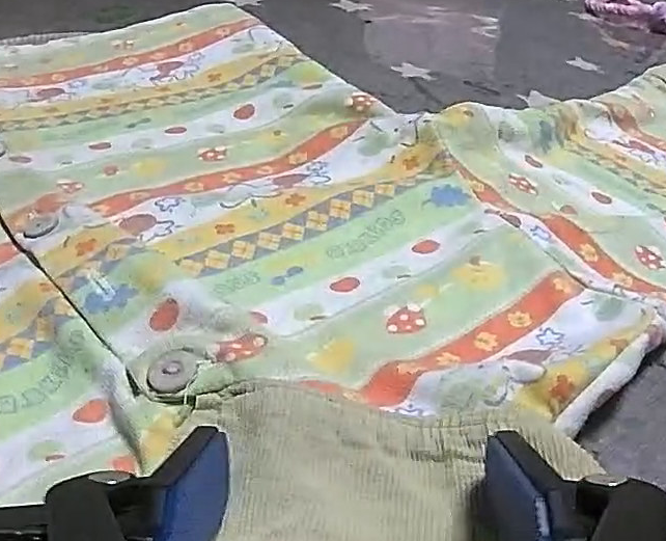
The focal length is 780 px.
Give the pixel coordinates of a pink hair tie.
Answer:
(633, 9)

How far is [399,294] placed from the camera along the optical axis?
23.3 centimetres

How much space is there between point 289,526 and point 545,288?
12.3cm

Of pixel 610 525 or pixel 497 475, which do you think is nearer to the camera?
pixel 610 525

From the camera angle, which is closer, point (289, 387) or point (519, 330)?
point (289, 387)

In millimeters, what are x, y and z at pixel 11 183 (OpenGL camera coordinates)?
(-118, 32, -264)

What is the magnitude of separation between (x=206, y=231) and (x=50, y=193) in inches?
2.31

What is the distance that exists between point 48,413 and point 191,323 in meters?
0.044

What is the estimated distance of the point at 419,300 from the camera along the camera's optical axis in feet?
0.755

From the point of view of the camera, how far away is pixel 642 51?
49.7cm

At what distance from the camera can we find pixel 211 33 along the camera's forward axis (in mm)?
396

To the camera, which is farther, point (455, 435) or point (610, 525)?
point (455, 435)

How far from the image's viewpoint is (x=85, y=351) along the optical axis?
19.6 centimetres

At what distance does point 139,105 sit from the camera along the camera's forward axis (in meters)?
0.339

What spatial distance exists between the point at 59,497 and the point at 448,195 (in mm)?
204

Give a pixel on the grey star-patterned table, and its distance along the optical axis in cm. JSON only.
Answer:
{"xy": [456, 28], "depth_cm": 47.5}

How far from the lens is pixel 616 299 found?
230 millimetres

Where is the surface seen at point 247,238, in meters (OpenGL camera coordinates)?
(-0.028, 0.011, -0.254)

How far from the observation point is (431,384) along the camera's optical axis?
7.49 inches
